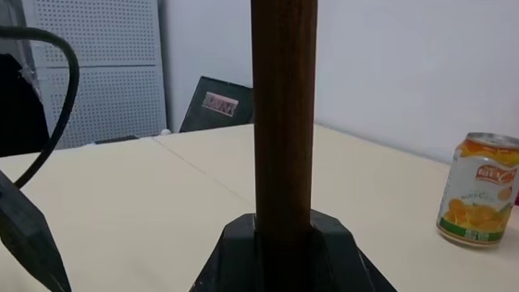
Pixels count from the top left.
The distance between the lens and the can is 35 cm.
